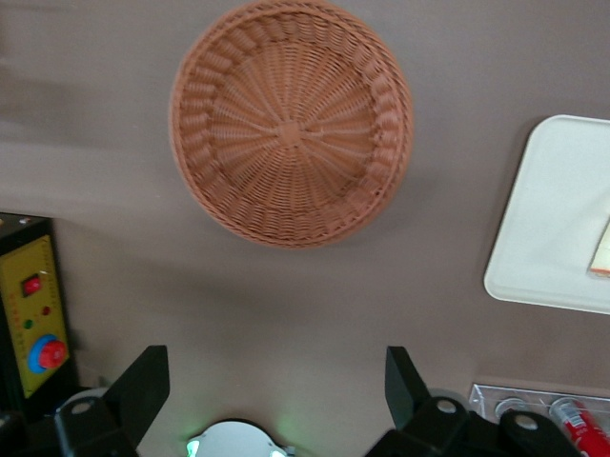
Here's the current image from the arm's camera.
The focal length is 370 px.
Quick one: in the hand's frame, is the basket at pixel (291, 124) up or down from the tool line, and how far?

Up by 140 mm

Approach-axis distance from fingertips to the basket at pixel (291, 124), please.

346 mm

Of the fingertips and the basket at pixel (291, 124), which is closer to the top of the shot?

The basket at pixel (291, 124)

